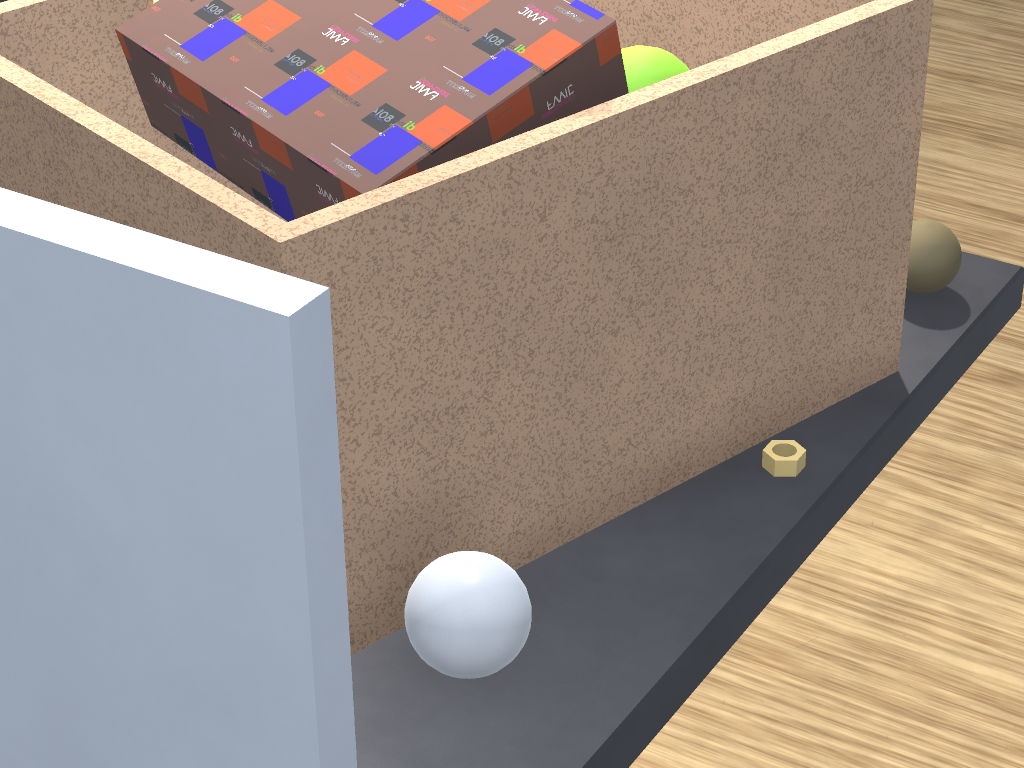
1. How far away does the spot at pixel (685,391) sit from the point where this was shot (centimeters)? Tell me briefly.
Approximately 111.1 cm.
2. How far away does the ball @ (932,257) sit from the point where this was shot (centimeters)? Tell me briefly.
Approximately 127.7 cm.
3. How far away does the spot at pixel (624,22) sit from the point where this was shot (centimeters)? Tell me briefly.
Approximately 128.5 cm.
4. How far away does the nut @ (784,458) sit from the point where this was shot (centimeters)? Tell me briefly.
Approximately 113.9 cm.
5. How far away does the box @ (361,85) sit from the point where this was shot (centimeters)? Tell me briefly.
Approximately 101.7 cm.
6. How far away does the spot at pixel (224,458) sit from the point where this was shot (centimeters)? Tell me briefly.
Approximately 68.7 cm.
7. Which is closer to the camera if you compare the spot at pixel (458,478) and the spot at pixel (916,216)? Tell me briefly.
The spot at pixel (458,478), it seems.
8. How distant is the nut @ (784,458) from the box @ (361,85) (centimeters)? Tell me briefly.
Roughly 29.6 cm in a straight line.
